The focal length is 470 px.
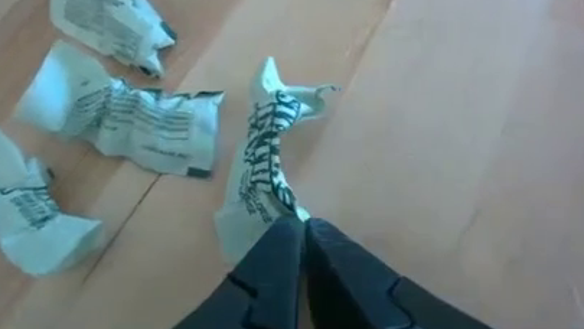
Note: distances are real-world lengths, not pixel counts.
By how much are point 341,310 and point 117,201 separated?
0.222 feet

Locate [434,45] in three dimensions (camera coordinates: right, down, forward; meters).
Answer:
(0.041, -0.034, 0.137)

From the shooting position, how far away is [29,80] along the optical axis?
0.14m

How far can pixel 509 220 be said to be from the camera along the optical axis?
0.360 ft

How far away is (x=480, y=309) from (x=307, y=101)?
64mm

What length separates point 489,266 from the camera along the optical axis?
10.5 cm

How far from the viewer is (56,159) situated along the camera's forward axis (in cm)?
12.6

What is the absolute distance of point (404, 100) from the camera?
12.8 cm

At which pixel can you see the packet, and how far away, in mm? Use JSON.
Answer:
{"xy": [277, 108], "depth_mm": 119}

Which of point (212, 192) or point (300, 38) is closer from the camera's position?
point (212, 192)

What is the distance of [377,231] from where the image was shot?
0.11m

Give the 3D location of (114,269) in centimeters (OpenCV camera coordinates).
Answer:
(-4.2, 2.5, 10.9)

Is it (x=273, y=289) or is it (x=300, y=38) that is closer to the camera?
(x=273, y=289)

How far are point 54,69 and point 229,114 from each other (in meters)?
0.05

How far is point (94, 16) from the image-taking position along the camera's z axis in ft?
0.46

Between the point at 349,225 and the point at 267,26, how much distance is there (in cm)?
7.0

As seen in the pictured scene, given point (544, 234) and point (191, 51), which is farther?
point (191, 51)

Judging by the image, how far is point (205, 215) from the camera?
11.5 cm
